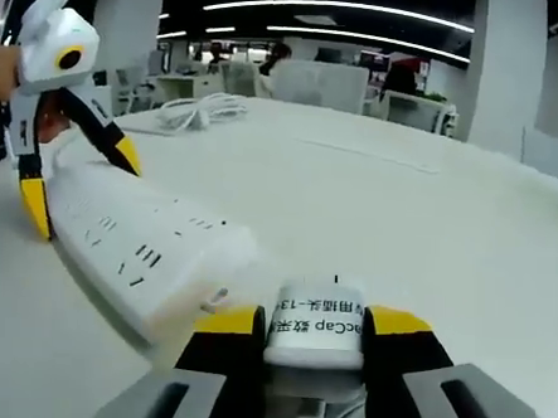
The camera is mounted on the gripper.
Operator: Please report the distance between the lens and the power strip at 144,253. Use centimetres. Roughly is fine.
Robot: 13 centimetres
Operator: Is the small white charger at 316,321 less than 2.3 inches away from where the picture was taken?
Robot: Nope
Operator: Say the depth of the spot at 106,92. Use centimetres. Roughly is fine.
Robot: 164 centimetres
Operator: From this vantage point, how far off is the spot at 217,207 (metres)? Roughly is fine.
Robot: 0.23 metres
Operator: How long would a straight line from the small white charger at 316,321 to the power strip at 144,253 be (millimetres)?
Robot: 92 millimetres
